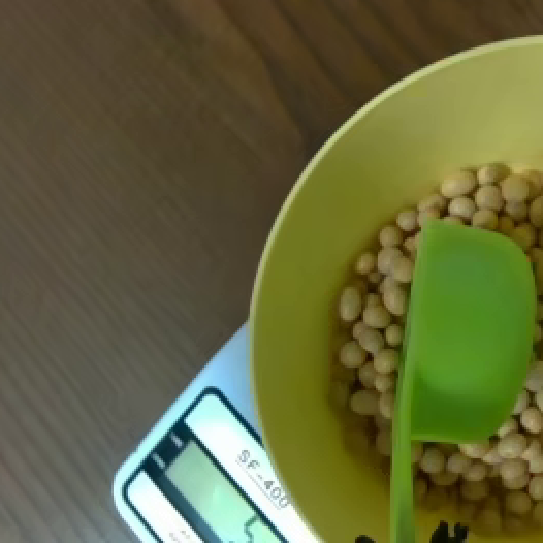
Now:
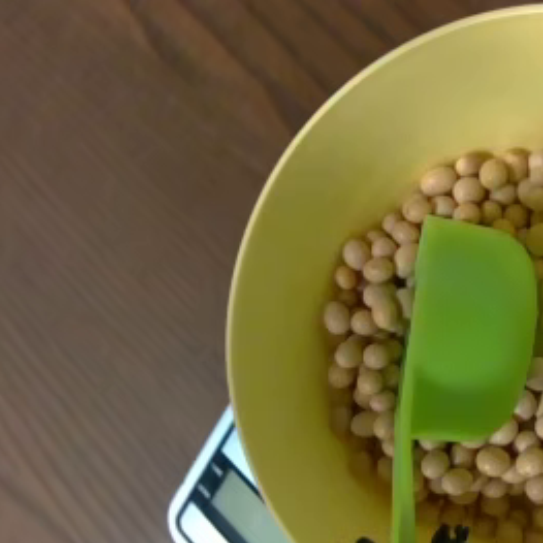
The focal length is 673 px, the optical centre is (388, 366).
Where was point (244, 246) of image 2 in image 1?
[279, 219]
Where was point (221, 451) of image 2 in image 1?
[184, 421]
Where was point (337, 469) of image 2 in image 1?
[336, 448]
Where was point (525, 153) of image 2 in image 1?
[540, 173]
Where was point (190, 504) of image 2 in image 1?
[141, 473]
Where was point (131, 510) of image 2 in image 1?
[65, 475]
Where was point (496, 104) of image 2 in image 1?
[532, 118]
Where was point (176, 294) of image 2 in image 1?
[141, 255]
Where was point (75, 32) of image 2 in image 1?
out of view
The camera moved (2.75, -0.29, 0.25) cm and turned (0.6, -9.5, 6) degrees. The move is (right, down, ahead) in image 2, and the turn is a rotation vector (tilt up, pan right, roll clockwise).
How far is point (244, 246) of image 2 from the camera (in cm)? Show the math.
Same point in image 1: (279, 219)
Lens distortion: small
Without the rotation = (279, 219) rotated by (-0.6, 9.5, -6) degrees = (377, 235)
Shift in x = 377 - 244 = 133 px
Pixels from centre = 377 - 388 = -11 px
Depth = (focal length * move right - pixels from centre * move ahead) / shift = (673 * 2.75 - (-11) * 0.25) / 133 = (1850.75 - (-2.75)) / 133 = 1853.5 / 133 = 13.9 cm
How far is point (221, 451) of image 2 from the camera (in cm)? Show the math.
Same point in image 1: (184, 421)
Lens distortion: small
Without the rotation = (184, 421) rotated by (-0.6, 9.5, -6) degrees = (308, 441)
Shift in x = 308 - 221 = 87 px
Pixels from centre = 308 - 388 = -80 px
Depth = (focal length * move right - pixels from centre * move ahead) / shift = (673 * 2.75 - (-80) * 0.25) / 87 = (1850.75 - (-20)) / 87 = 1870.75 / 87 = 21.5 cm
